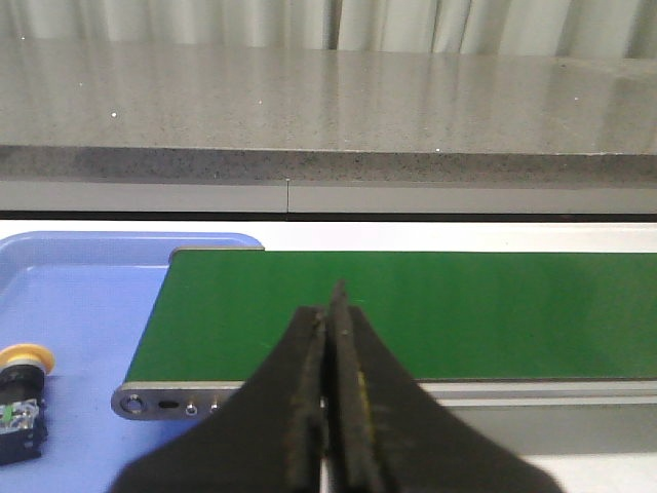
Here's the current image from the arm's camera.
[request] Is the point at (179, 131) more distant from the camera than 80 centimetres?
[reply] No.
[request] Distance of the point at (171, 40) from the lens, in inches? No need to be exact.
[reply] 43 inches.
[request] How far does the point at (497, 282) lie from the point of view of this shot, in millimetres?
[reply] 406 millimetres.
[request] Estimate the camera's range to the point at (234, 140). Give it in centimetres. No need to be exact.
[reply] 59 centimetres.
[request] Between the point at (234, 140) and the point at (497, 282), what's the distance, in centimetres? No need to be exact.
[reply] 34 centimetres.
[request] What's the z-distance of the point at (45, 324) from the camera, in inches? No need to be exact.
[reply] 17 inches.
